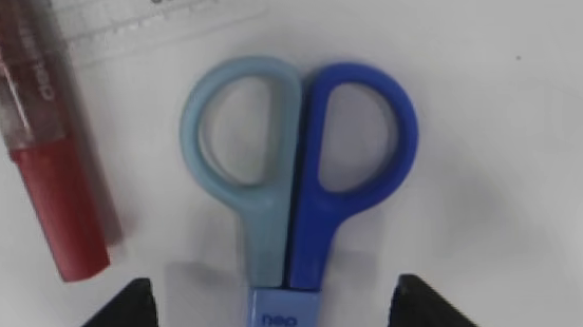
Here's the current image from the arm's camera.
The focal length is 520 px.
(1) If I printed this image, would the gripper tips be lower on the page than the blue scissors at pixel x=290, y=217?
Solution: Yes.
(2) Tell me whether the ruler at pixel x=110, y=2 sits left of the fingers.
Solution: yes
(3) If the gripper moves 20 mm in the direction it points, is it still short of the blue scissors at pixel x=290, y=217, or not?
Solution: no
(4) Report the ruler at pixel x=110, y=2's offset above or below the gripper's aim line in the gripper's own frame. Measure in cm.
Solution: Up: 6.3 cm.
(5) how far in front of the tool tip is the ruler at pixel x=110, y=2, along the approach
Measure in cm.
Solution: Approximately 0.6 cm.
